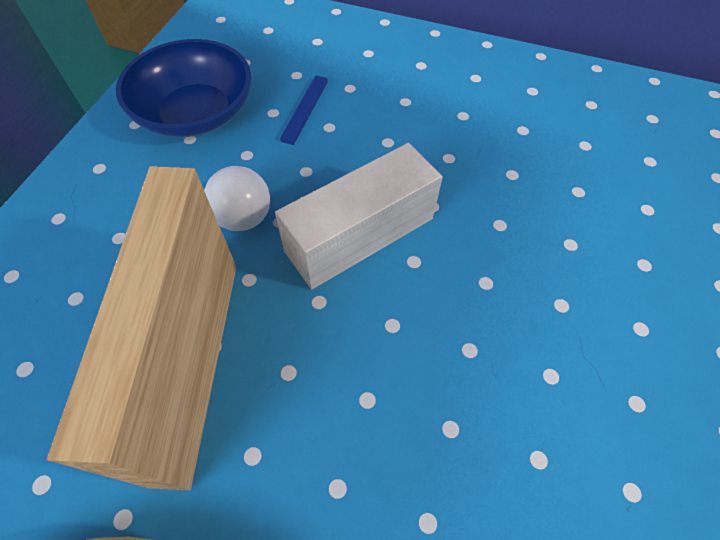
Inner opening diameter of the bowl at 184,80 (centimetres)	9.4
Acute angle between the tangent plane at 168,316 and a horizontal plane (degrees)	90
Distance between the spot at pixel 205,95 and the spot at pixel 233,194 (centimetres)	14.6
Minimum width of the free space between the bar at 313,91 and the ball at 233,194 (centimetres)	5.6
